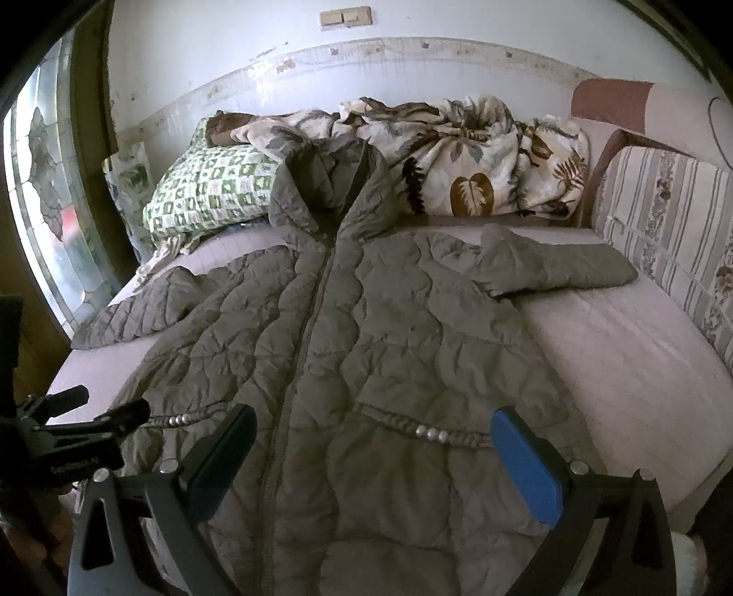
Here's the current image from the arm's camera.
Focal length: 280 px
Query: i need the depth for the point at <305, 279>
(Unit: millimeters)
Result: 441 mm
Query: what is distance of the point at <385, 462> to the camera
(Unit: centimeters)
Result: 19.6 cm
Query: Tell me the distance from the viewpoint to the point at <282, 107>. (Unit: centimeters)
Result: 72.9 cm
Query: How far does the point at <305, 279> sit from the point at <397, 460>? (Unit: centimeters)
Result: 32.5 cm
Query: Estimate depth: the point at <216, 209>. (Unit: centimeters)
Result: 61.2 cm
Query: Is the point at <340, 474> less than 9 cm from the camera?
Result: nope
